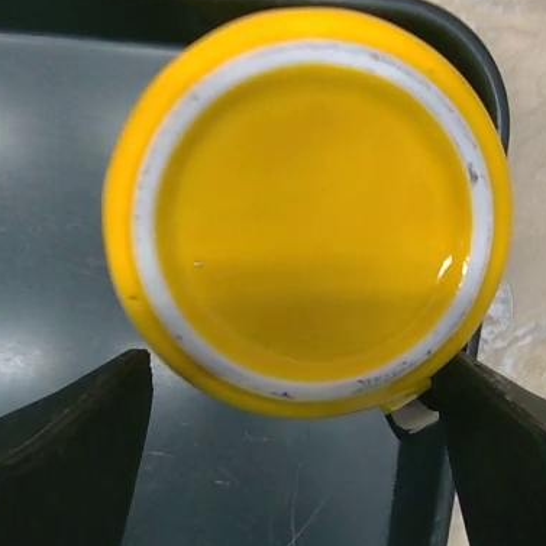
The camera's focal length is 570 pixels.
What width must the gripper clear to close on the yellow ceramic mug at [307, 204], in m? 0.079 m
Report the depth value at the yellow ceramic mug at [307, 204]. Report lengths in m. 0.110 m
